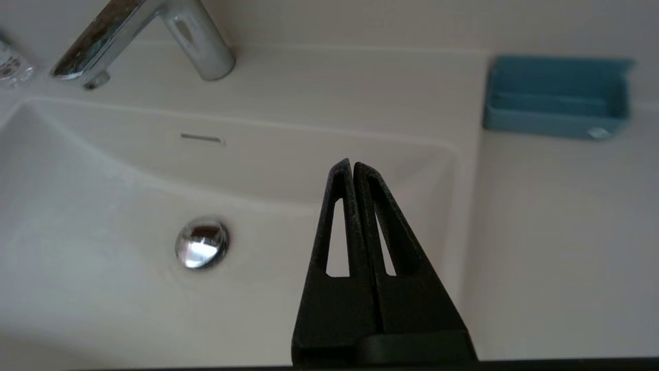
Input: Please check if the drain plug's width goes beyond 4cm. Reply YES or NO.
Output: YES
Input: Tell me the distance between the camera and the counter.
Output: 28.9cm
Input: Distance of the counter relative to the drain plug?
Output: 39.7cm
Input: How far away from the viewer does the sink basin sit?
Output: 42.6cm
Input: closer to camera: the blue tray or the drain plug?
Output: the blue tray
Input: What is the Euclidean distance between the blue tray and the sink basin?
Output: 57.2cm
